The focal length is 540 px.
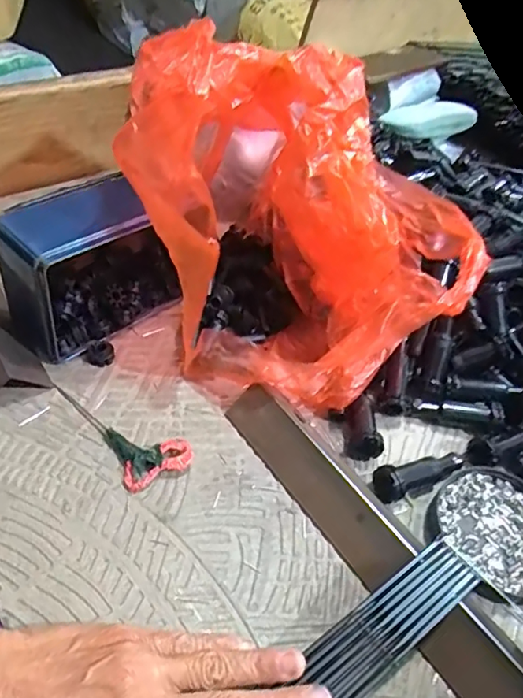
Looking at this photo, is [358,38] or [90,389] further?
[358,38]

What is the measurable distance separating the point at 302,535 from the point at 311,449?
5.5 centimetres

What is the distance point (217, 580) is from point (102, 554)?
0.221 ft

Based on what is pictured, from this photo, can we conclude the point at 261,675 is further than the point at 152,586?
No

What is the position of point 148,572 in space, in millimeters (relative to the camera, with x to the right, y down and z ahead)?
(-64, 126, 301)

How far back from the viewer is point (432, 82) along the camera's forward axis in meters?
0.769

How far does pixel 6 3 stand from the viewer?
78.88 inches

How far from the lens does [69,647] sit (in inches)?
9.72

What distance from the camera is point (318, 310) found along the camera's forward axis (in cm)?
45.0

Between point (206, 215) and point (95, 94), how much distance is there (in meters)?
0.226

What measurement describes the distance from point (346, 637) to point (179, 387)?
0.201 metres

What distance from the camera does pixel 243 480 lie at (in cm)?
35.1

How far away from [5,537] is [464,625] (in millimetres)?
258

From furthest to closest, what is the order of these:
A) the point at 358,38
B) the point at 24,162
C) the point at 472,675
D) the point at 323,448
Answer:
the point at 358,38
the point at 24,162
the point at 323,448
the point at 472,675

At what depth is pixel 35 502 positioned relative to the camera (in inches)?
12.58

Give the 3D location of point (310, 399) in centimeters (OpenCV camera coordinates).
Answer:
(3.5, 3.7, 38.5)

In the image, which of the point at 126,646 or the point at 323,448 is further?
the point at 323,448

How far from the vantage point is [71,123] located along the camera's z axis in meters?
0.534

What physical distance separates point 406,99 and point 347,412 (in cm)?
54.7

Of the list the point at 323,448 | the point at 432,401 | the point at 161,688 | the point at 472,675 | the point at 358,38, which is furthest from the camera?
the point at 358,38

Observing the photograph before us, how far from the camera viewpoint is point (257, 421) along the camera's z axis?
37.5cm

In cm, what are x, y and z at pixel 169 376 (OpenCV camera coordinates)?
(-7.0, 2.1, 40.6)

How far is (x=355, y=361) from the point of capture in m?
0.386
